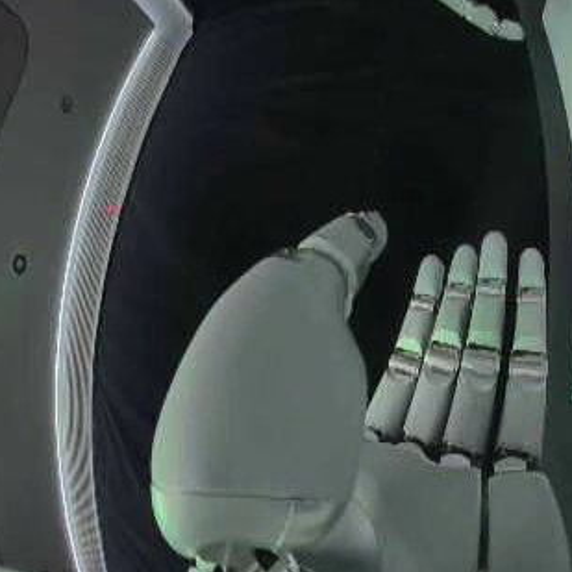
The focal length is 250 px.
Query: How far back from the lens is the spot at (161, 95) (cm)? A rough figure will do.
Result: Roughly 98 cm.
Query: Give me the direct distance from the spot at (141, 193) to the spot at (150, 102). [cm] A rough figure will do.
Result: roughly 40 cm
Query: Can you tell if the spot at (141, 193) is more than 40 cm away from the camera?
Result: yes
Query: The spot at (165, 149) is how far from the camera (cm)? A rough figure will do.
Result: The spot at (165, 149) sits about 84 cm away.
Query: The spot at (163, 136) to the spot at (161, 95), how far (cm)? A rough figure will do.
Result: Just about 27 cm.
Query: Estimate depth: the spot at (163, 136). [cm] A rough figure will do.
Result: The depth is 87 cm.
